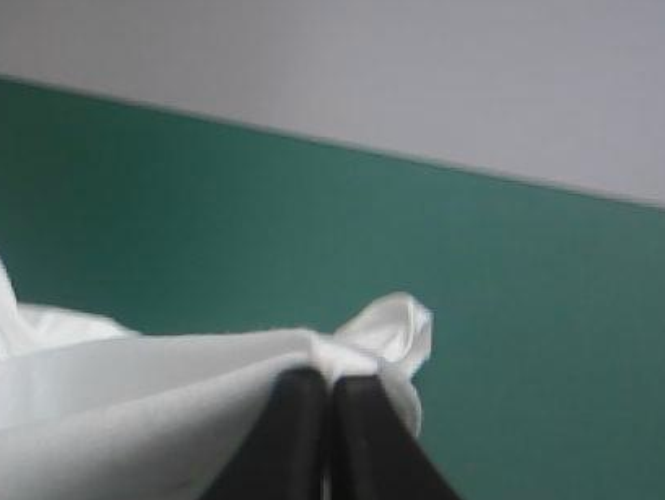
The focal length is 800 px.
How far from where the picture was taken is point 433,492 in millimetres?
86

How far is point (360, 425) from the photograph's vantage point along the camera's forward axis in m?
0.10

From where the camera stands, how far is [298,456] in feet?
0.30

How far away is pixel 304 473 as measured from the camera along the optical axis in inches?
3.58

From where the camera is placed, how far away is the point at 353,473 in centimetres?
9.1

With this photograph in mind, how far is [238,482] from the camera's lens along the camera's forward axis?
8.7cm
